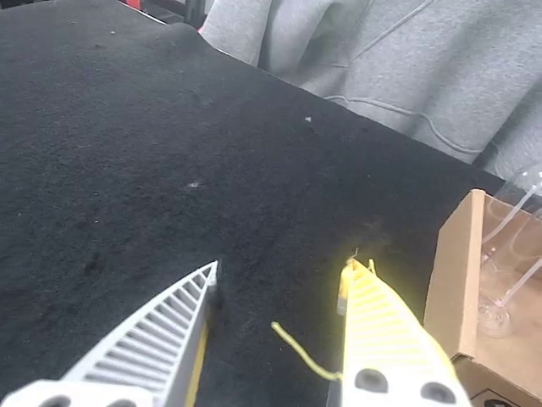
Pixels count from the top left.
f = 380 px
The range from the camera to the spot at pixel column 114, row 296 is 213 millimeters.
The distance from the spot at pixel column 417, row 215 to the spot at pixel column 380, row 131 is 121 millimeters.
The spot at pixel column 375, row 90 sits 546 millimeters from the camera.
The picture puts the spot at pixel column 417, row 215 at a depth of 323 millimeters.
